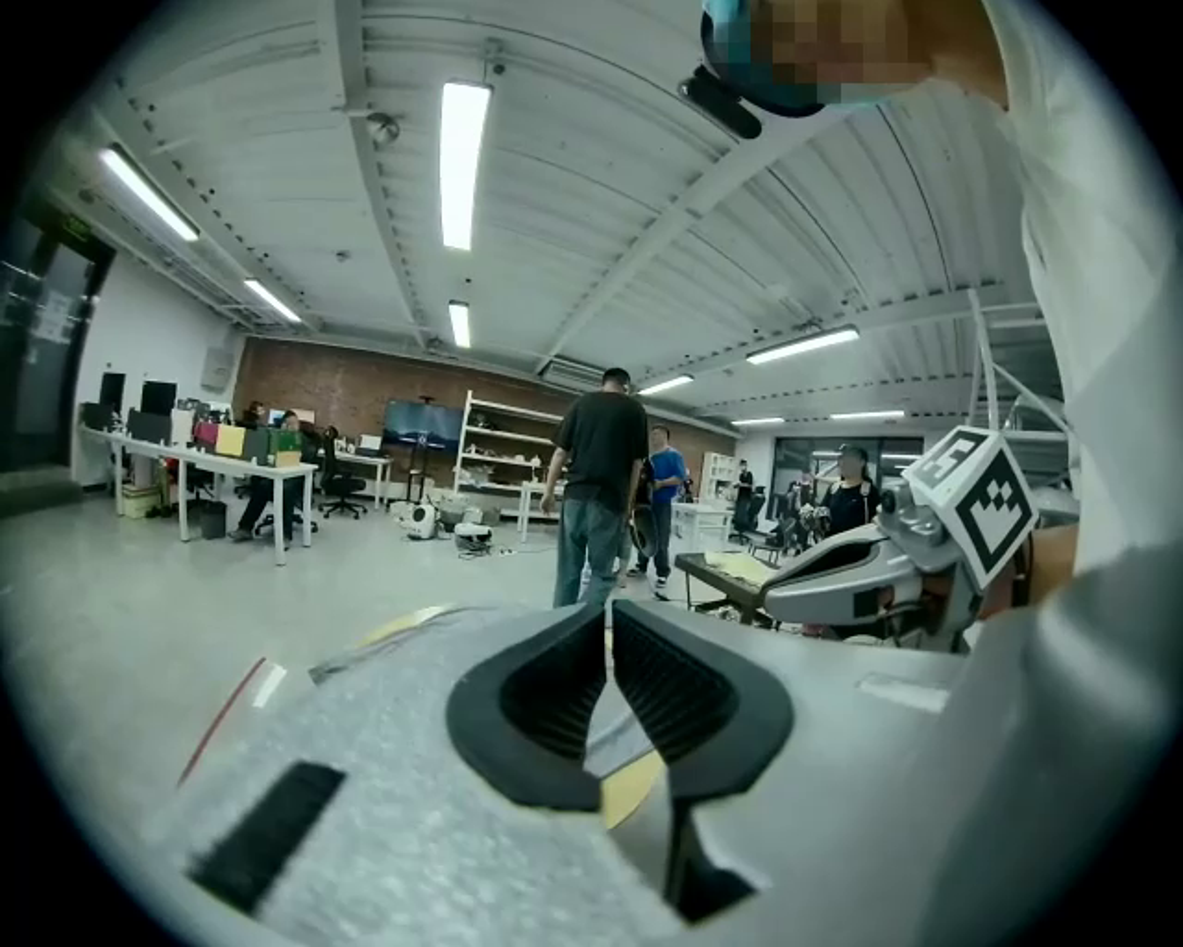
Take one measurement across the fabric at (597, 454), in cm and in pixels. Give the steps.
Real span ≈ 62.8 cm
Edge pixels: (585, 501), (614, 392)
Apparent span = √((614 - 585)² + (501 - 392)²) = 113 px
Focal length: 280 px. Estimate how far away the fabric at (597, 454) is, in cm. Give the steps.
Distance from the camera = focal length · real span / apparent span = 280 · 62.8 / 113 = 155.6 cm
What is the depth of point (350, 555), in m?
1.955
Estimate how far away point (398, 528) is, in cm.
297.7
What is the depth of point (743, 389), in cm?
458.5
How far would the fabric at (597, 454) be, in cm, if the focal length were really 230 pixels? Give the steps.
Distance from the camera = focal length · real span / apparent span = 230 · 62.8 / 113 = 127.8 cm
